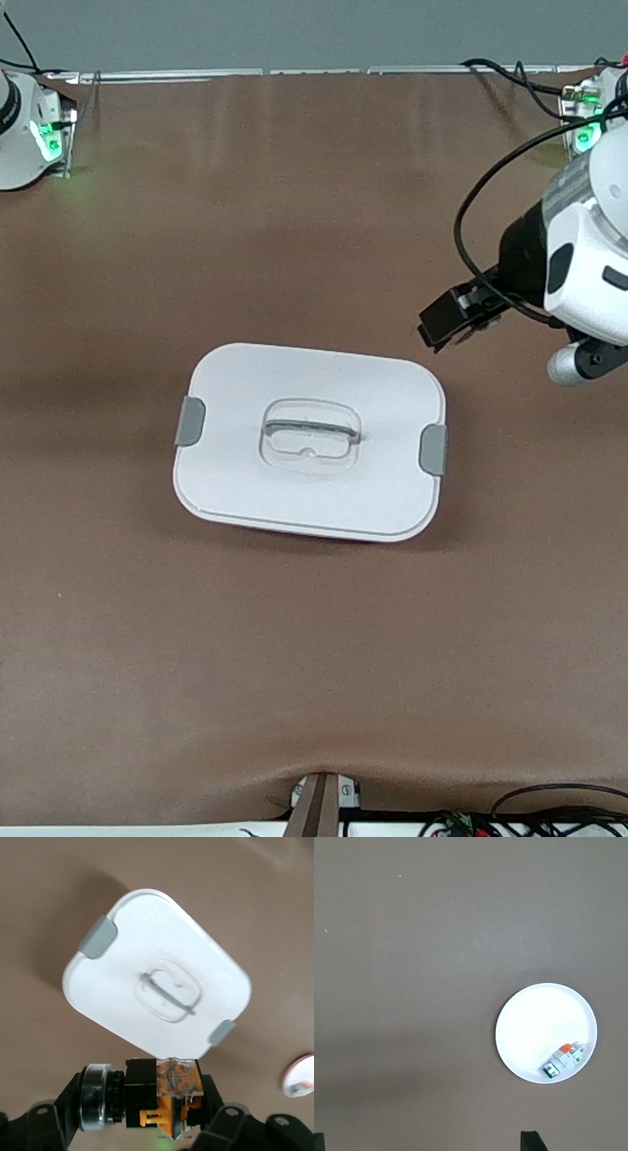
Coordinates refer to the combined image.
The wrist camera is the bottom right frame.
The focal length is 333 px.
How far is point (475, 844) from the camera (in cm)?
58.7
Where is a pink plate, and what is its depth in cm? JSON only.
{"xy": [546, 1034], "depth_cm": 61.6}
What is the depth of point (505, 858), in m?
0.589
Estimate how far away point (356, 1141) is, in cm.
65.2
